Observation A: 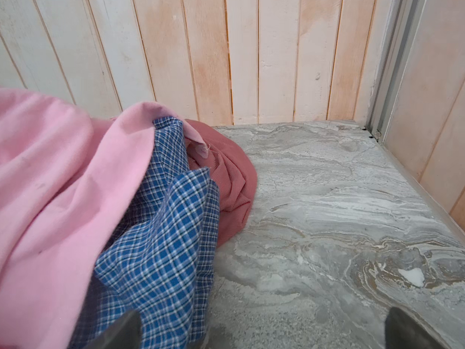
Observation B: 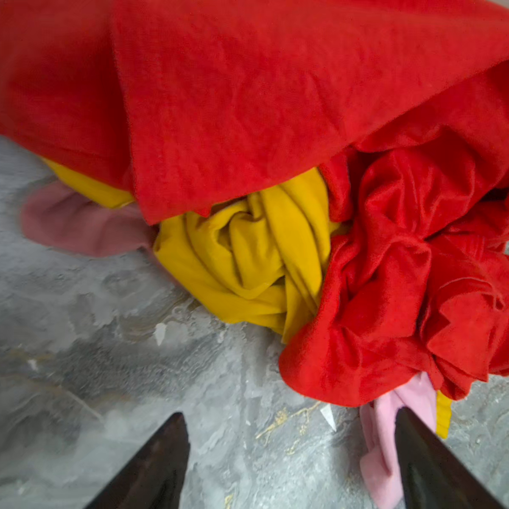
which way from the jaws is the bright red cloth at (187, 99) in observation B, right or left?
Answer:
Left
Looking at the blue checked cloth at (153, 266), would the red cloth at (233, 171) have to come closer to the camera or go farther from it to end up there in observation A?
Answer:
Closer
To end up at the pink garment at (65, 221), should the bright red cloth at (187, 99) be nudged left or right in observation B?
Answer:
Left
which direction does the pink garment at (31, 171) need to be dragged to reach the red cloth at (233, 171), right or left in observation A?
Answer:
Right
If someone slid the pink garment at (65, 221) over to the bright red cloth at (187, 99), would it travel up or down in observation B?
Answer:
Up
